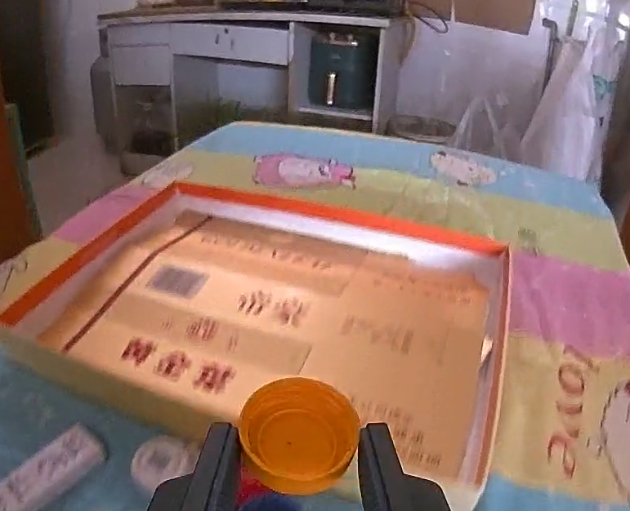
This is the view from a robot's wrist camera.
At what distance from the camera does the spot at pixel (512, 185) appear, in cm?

57.2 centimetres

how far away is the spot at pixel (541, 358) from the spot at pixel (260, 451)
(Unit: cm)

25.6 centimetres

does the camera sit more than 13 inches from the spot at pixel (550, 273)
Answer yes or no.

Yes

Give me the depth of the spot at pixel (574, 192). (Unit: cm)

57.8 centimetres

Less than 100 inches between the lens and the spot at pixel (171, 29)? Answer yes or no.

Yes

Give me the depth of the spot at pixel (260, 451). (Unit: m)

0.115 metres

